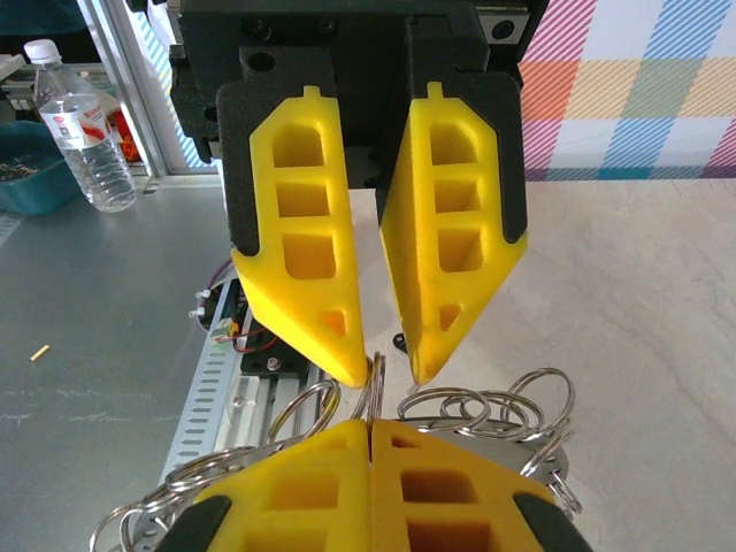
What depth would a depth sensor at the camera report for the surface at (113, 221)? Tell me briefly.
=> It's 65.9 cm away.
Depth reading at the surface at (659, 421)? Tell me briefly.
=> Around 41.5 cm.
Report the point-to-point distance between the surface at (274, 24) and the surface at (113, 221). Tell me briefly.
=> Looks like 65.2 cm.
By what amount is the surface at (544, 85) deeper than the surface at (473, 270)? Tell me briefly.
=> 55.6 cm farther.
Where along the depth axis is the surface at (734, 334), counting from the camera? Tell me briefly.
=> It's roughly 48.4 cm from the lens.
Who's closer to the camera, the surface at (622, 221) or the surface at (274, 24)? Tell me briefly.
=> The nearer one is the surface at (274, 24).
